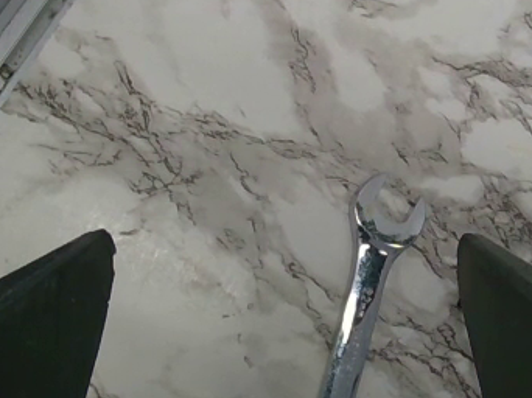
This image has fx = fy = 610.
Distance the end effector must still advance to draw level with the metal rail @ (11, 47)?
7.6 inches
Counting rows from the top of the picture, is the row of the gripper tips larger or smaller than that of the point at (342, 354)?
smaller
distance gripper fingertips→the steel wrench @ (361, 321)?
7.8 inches
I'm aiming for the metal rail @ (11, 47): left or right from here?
left
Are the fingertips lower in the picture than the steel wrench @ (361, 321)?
no
